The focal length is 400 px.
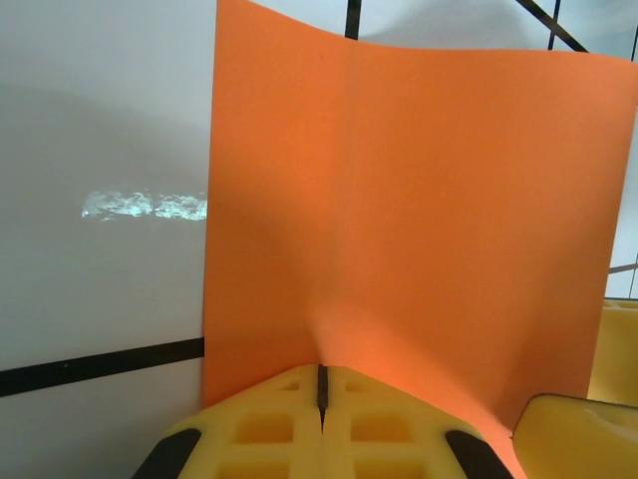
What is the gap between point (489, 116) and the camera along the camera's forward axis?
0.102m

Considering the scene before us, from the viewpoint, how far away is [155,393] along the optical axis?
0.234ft

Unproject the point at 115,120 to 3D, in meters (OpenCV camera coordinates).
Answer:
(-0.031, -0.019, 0.060)

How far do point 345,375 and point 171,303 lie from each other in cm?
3.9

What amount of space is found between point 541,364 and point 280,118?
0.106m

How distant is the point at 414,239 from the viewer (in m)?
0.100

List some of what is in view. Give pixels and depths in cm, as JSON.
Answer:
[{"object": "sheet", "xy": [419, 200], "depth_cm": 9.9}]

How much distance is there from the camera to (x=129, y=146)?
0.062 metres

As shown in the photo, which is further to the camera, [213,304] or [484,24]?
[484,24]

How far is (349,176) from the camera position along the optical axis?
0.090 m

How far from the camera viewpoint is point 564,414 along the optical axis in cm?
7.9

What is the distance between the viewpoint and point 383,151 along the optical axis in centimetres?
9.3

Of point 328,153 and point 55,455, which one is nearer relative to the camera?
point 55,455

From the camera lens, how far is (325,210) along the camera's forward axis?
0.088 metres

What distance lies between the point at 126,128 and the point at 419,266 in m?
0.073

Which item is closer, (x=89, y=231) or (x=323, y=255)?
(x=89, y=231)

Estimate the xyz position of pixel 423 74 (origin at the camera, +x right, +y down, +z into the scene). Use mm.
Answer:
(25, -40, 94)

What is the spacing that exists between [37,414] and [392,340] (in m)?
0.075
